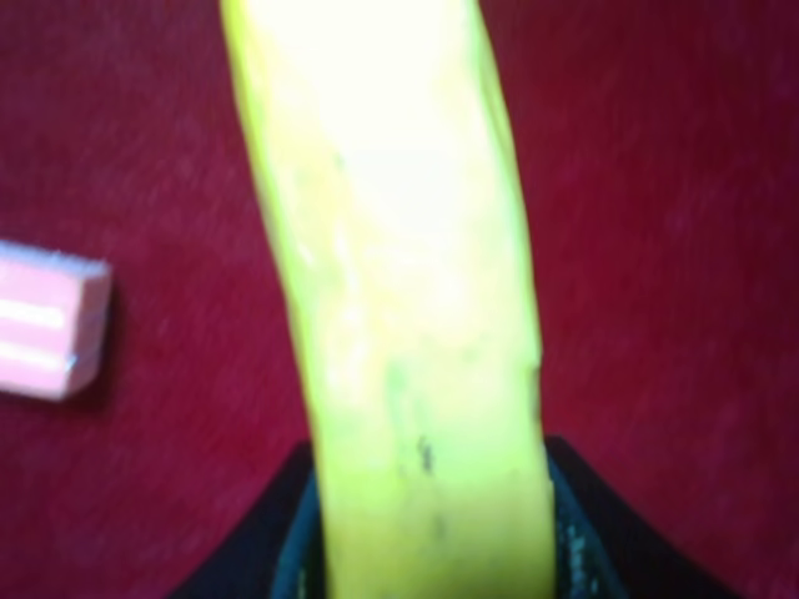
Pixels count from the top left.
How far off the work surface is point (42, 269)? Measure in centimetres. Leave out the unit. 2.7
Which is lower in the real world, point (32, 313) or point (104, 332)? point (104, 332)
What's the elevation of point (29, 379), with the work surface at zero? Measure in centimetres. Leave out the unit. 2.9
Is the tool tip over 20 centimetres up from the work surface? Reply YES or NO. NO
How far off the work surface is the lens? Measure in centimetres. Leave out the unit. 22.7
